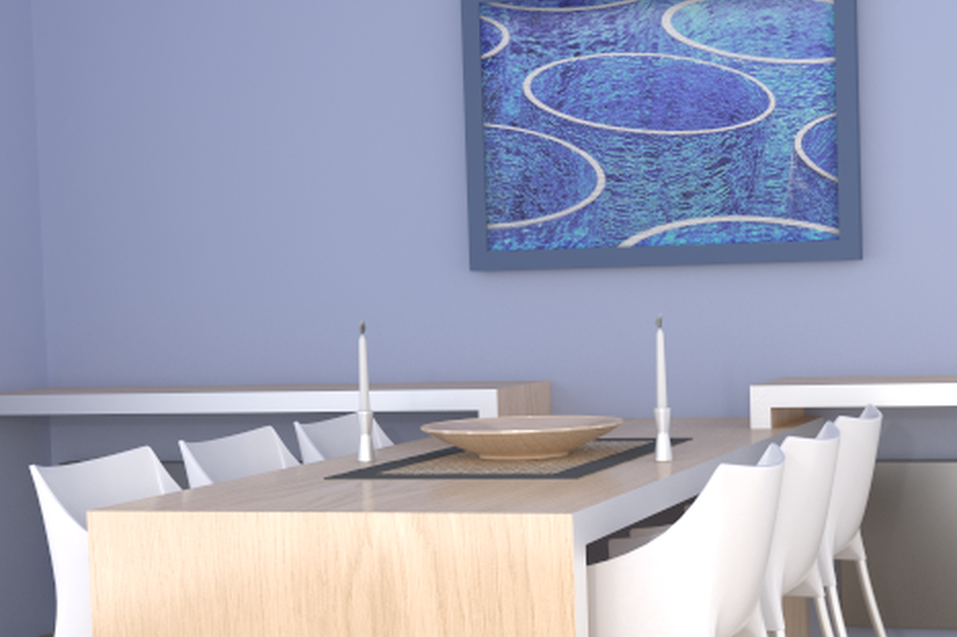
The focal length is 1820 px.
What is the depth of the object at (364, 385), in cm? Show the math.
Edges: (363, 326), (363, 463)
Physical span ≈ 33.7 cm
Span in the image = 463 − 326 = 137 px
Depth = focal length × physical span ÷ span in the image = 1820 × 33.7 ÷ 137 = 447.7 cm
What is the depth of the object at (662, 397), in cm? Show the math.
Edges: (660, 319), (664, 461)
Physical span ≈ 33.4 cm
Span in the image = √((664 − 660)² + (461 − 319)²) = 142 px
Depth = focal length × physical span ÷ span in the image = 1820 × 33.4 ÷ 142 = 428.1 cm
